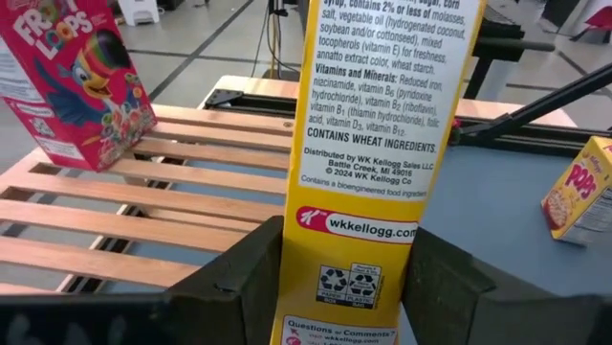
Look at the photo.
Which is further into the scene, the surface at (558, 65) or the surface at (319, 272)? The surface at (558, 65)
What's the as-the-crow-flies distance from the surface at (558, 65) to the surface at (338, 197)? I need it in inches. No need to be exact. Don't use digits. One hundred fifty-eight inches
Which of the two, the surface at (338, 197) or the surface at (537, 201), is further from the camera? The surface at (537, 201)
Of the surface at (288, 132) and the surface at (464, 153), which one is farther from the camera? The surface at (464, 153)
Range to the surface at (393, 261)? I need it in inches. No need to be exact. Don't use digits. Three inches
